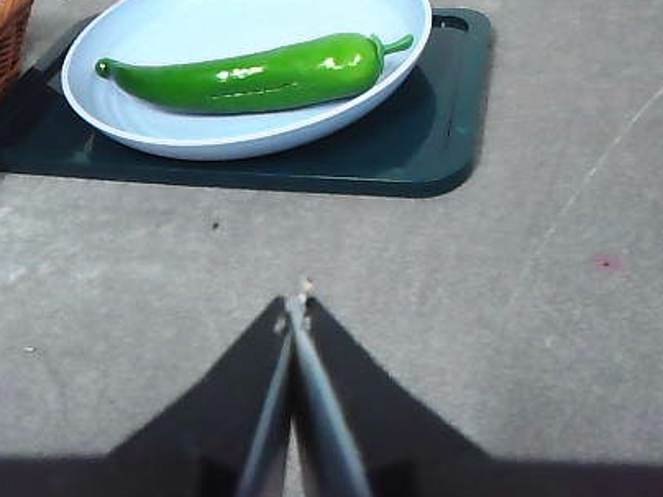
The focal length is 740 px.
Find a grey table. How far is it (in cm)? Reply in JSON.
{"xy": [609, 325], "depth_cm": 25.4}
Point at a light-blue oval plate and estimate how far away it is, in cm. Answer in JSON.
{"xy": [168, 12], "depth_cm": 45.6}
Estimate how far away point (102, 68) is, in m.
0.41
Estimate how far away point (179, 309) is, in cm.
28.8
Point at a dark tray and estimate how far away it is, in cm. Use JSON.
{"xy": [437, 133], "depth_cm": 34.4}
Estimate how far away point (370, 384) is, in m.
0.10
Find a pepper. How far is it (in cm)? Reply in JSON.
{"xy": [250, 76], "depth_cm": 36.1}
